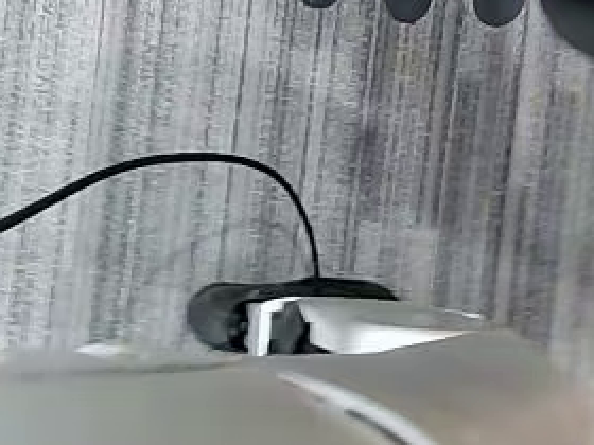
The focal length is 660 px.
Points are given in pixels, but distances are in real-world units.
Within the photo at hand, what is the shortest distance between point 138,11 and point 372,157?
0.233 m

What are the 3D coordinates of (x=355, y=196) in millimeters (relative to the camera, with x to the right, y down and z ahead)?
(52, -23, 582)

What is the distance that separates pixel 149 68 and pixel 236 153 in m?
0.101

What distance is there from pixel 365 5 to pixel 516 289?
0.298 meters

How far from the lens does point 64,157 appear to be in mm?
555

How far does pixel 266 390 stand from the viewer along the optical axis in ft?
0.418

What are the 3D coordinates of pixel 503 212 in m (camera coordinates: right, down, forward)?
(0.193, -0.008, 0.599)

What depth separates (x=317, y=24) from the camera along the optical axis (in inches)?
22.26

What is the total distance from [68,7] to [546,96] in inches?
16.82

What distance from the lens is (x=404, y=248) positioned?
591 mm

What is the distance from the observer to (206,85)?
561 millimetres

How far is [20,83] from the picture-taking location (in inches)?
21.53

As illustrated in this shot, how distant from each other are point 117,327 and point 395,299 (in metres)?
0.238

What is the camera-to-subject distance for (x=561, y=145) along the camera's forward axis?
0.599 m

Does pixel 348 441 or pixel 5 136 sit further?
pixel 5 136

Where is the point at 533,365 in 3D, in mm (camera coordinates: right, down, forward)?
(66, 40, 182)

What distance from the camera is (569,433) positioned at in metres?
0.163

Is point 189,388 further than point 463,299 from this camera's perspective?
No

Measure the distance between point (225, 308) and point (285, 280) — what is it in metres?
0.082

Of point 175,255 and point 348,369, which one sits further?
point 175,255

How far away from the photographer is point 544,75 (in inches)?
23.28
